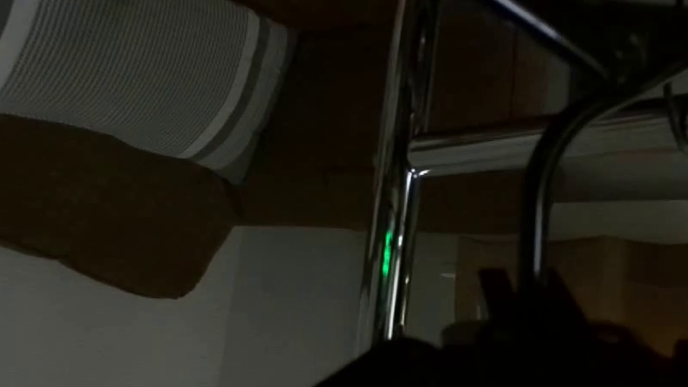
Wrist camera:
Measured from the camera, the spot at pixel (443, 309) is 1366 mm away.
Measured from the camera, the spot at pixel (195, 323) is 1645 mm away.
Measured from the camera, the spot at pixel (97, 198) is 1105 mm away.
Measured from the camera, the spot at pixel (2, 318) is 1302 mm away.
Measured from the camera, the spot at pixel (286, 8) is 1056 mm away.
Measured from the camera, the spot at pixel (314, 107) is 1127 mm away.
